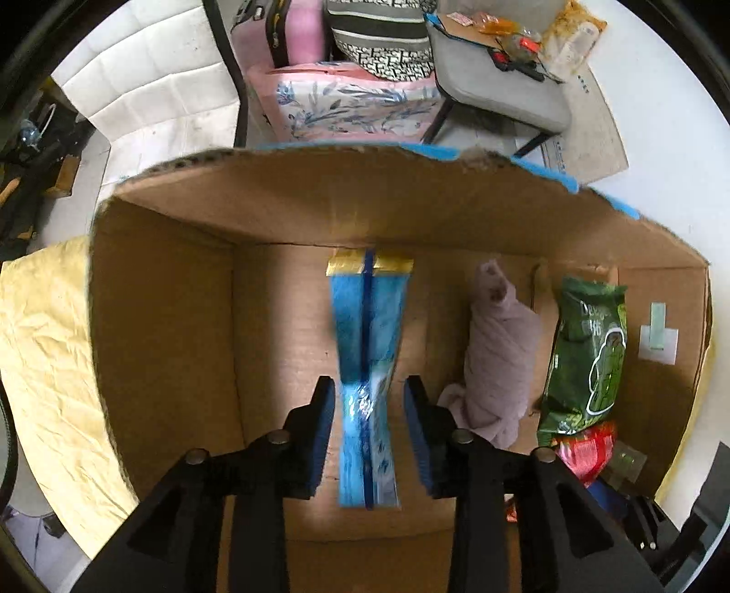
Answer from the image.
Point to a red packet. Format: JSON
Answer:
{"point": [586, 449]}
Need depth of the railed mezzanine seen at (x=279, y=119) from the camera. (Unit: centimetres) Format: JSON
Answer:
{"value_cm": null}
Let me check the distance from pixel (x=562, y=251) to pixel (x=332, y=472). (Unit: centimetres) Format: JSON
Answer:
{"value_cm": 20.5}
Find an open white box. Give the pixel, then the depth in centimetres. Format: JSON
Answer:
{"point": null, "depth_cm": null}
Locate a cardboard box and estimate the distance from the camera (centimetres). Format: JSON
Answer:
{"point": [164, 319], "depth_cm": 8.5}
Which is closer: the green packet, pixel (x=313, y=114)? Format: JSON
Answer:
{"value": "green packet"}
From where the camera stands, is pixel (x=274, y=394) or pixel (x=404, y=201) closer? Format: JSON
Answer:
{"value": "pixel (x=404, y=201)"}
